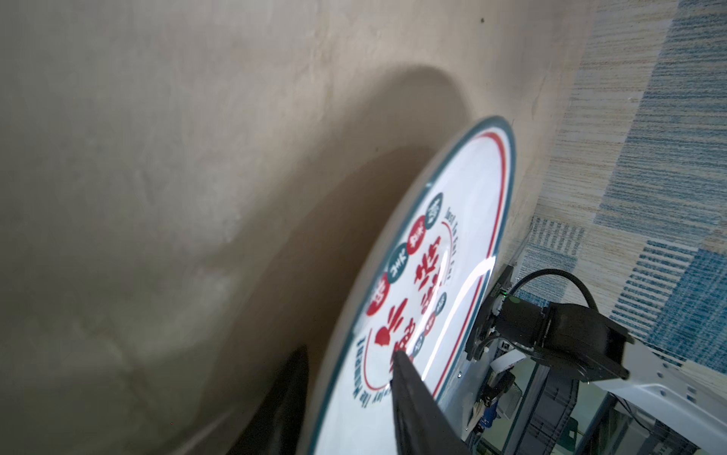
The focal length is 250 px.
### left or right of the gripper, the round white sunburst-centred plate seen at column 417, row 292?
right

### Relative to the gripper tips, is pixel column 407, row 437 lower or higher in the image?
lower

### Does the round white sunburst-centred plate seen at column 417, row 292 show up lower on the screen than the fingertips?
no

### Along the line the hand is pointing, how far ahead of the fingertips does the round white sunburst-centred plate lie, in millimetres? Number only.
38

